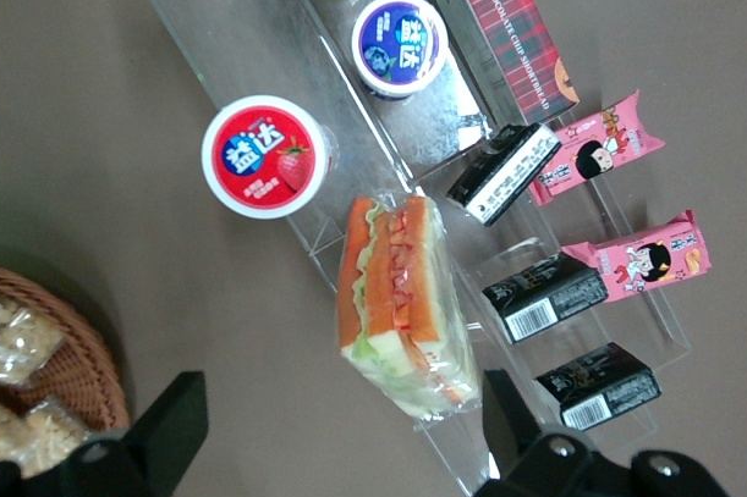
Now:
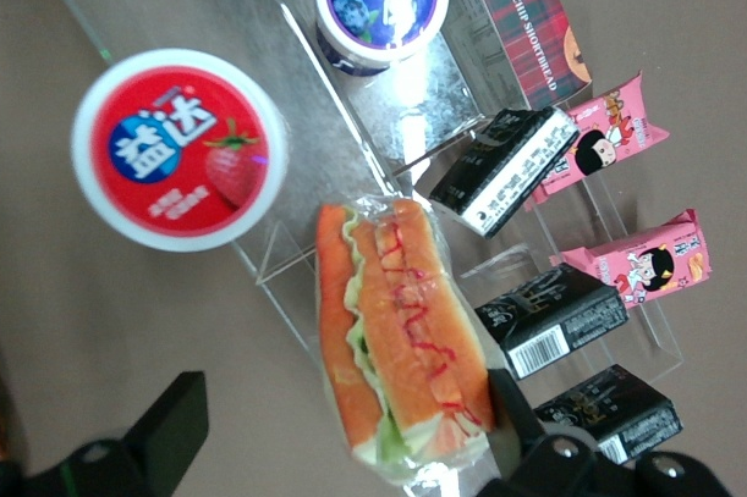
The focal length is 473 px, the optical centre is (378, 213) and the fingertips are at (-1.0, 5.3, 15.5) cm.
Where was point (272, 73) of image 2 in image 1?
[322, 102]
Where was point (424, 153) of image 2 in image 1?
[443, 160]
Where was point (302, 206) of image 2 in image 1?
[342, 199]
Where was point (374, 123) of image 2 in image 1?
[402, 137]
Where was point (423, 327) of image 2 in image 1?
[402, 281]
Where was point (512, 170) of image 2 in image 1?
[506, 173]
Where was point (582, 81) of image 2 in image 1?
[571, 101]
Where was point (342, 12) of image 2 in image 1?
[371, 60]
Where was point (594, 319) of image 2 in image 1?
[578, 294]
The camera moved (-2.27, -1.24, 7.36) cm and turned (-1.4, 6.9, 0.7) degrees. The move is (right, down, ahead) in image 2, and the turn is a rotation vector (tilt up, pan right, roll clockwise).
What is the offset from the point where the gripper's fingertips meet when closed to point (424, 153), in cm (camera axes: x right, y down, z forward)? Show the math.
In image 1: (443, 160)
Lens distortion: small
Without the rotation = (443, 160) rotated by (1.4, -6.9, -0.7) degrees = (385, 148)
Parallax in x = 385 - 424 = -39 px
Pixels from centre = 385 - 378 = 7 px
Depth = (focal length · move right - pixels from centre · move ahead) / parallax = (473 · (-2.27) - 7 · 7.36) / (-39) = (-1073.71 - 51.52) / (-39) = -1125.23 / (-39) = 28.9 cm
Right of the camera = (x - centre x) · depth / focal length = (424 - 378) · 28.9 / 473 = 2.8 cm
Down from the camera = (y - centre y) · depth / focal length = (153 - 213) · 28.9 / 473 = -3.7 cm
Offset = (right, down, depth) - fingertips = (2.8, -3.7, 28.9) - (-1.0, 5.3, 15.5) = (3.8, -9.0, 13.4) cm
Is that point where the fingertips would close? no
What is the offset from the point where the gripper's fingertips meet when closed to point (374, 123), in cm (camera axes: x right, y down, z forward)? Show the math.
In image 1: (402, 137)
Lens distortion: small
Without the rotation = (402, 137) rotated by (1.4, -6.9, -0.7) degrees = (344, 125)
Parallax in x = 344 - 374 = -30 px
Pixels from centre = 344 - 378 = -34 px
Depth = (focal length · move right - pixels from centre · move ahead) / parallax = (473 · (-2.27) - (-34) · 7.36) / (-30) = (-1073.71 - (-250.24)) / (-30) = -823.47 / (-30) = 27.4 cm
Right of the camera = (x - centre x) · depth / focal length = (374 - 378) · 27.4 / 473 = -0.2 cm
Down from the camera = (y - centre y) · depth / focal length = (123 - 213) · 27.4 / 473 = -5.2 cm
Offset = (right, down, depth) - fingertips = (-0.2, -5.2, 27.4) - (-1.0, 5.3, 15.5) = (0.8, -10.5, 11.9) cm
Is that point where the fingertips would close? no
